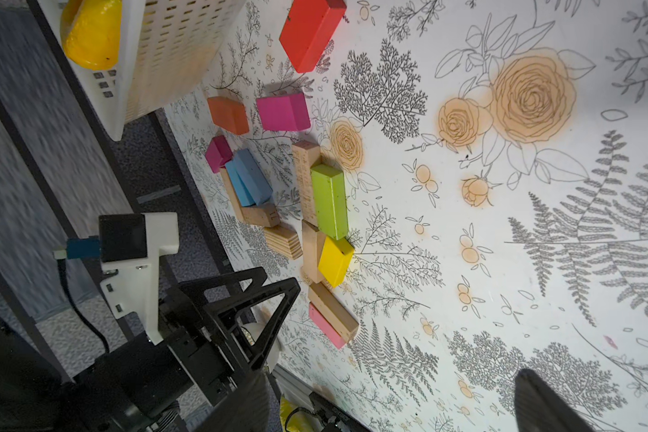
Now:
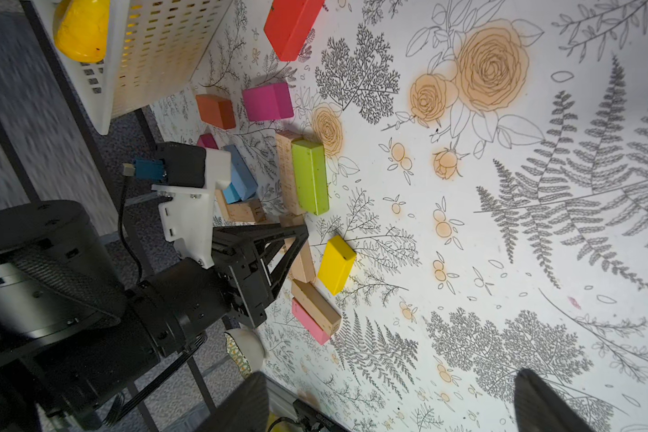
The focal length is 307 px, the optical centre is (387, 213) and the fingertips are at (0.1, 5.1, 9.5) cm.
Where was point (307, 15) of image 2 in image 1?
[326, 26]
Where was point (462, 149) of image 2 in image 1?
[494, 179]
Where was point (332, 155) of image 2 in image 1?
[351, 170]
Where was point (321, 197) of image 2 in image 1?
[340, 222]
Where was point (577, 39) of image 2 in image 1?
[634, 77]
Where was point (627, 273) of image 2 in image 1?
out of view
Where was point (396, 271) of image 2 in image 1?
[418, 289]
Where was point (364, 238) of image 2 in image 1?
[385, 253]
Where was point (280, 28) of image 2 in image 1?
[297, 39]
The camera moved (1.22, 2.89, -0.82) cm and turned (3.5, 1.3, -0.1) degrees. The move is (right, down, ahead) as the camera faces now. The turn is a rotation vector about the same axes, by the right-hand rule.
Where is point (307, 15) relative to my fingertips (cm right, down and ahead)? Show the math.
In image 1: (326, 26)
Lens distortion: small
Corrected for the turn = (326, 26) rotated by (-3.5, -1.3, 0.1) degrees = (321, 50)
Shift in y = 50 - 15 = 35 px
Pixels from centre = 50 - 213 = -163 px
Depth = (focal length × move down - pixels from centre × move ahead) / shift = (307 × 2.89 - (-163) × (-0.82)) / 35 = (887.23 - 133.66) / 35 = 753.57 / 35 = 21.5 cm
Right of the camera ≈ -5.6 cm
Down from the camera ≈ -12.9 cm
Offset = (right, down, depth) - fingertips = (-5.6, -12.9, 21.5) - (0.1, 5.1, 9.5) = (-5.7, -18.0, 12.0) cm
If I closed now, would that point be between the fingertips? no
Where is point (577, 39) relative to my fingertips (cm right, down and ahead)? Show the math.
In image 1: (634, 77)
Lens distortion: small
Corrected for the turn = (634, 77) rotated by (-3.5, -1.3, 0.1) degrees = (617, 101)
Shift in y = 101 - 39 = 62 px
Pixels from centre = 101 - 213 = -112 px
Depth = (focal length × move down - pixels from centre × move ahead) / shift = (307 × 2.89 - (-112) × (-0.82)) / 62 = (887.23 - 91.84) / 62 = 795.39 / 62 = 12.8 cm
Right of the camera ≈ 7.9 cm
Down from the camera ≈ -6.7 cm
Offset = (right, down, depth) - fingertips = (7.9, -6.7, 12.8) - (0.1, 5.1, 9.5) = (7.8, -11.8, 3.3) cm
If I closed now, would that point be between the fingertips? no
